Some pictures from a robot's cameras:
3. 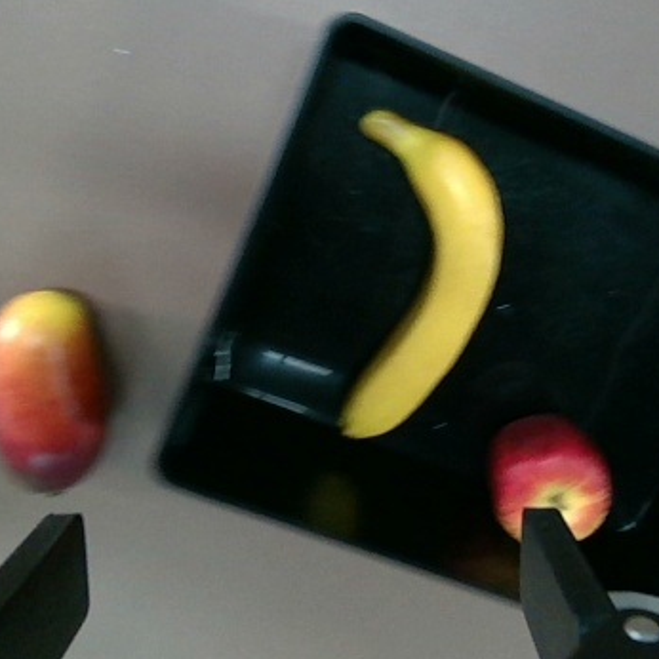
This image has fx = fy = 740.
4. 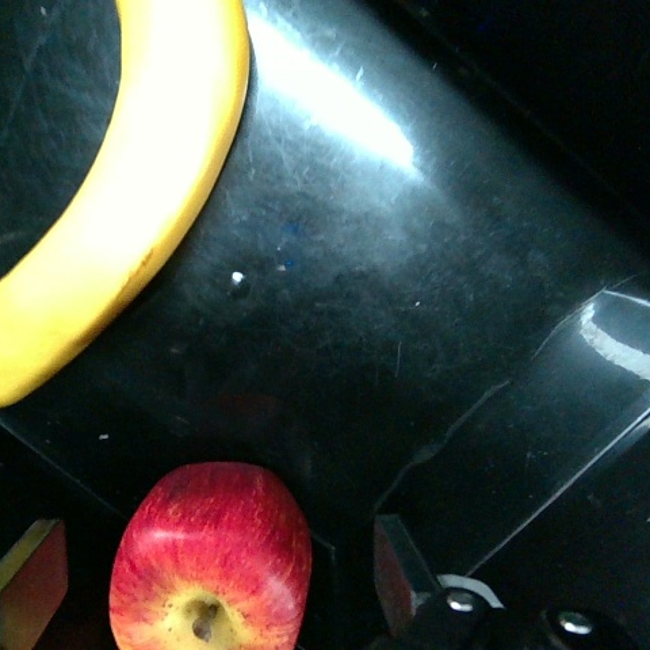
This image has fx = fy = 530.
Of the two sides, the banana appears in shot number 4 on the left.
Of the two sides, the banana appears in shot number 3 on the right.
